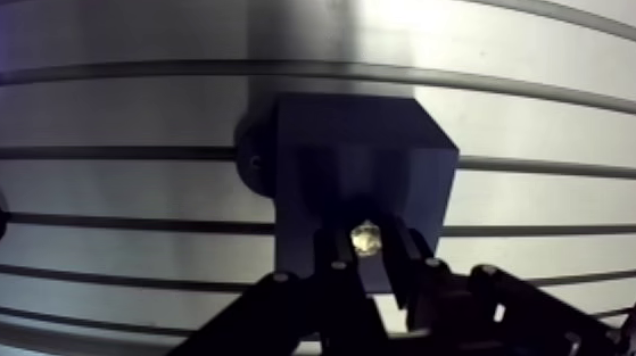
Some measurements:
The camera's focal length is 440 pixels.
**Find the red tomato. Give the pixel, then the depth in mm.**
red tomato not visible

**Where in the image can you see a dark blue block?**
x=356, y=156

